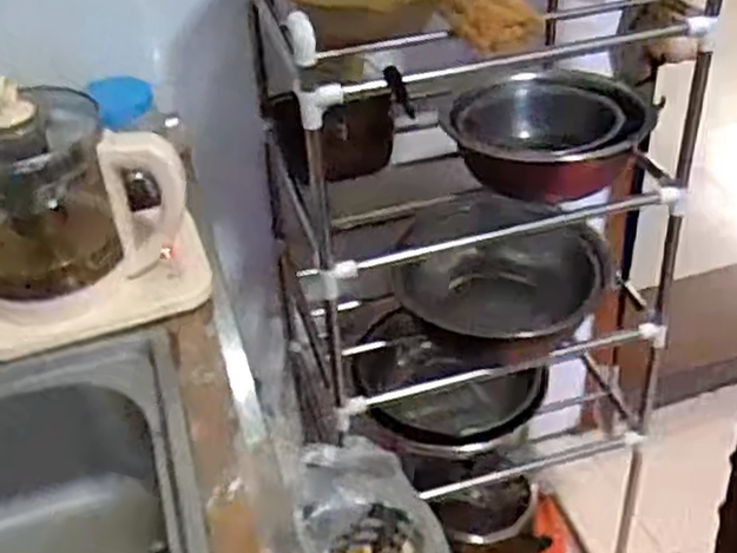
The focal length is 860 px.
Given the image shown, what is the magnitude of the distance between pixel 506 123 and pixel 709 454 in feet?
2.60

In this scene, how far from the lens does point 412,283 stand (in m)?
1.12

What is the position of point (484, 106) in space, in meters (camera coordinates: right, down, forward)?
(0.137, -0.201, 1.008)

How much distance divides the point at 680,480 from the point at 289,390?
0.68 metres

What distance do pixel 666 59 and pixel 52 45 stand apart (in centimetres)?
76.0

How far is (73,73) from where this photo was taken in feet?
3.75

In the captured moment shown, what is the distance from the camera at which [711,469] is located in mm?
1497

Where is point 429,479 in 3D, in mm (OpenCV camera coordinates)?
(88, 289, 1276)

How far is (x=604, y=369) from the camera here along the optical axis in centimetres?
127.3

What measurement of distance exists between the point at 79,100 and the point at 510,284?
58.3 cm

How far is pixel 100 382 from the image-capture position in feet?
2.66

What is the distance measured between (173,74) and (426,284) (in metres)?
0.45

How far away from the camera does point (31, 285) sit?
80.1 centimetres

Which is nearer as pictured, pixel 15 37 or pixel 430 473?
pixel 15 37

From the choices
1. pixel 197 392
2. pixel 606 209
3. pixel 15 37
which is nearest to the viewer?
pixel 197 392

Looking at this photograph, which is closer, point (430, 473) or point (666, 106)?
point (666, 106)

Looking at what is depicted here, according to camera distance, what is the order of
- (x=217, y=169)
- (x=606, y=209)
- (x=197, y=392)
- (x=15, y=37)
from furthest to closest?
(x=217, y=169) > (x=15, y=37) > (x=606, y=209) > (x=197, y=392)

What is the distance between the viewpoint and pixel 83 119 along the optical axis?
83.0 cm

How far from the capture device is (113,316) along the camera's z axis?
848mm

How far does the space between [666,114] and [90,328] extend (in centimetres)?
68.8

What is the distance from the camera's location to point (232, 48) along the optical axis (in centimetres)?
113.9

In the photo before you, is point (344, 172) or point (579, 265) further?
point (579, 265)

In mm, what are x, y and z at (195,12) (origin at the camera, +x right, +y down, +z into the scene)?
(-223, -339, 1079)
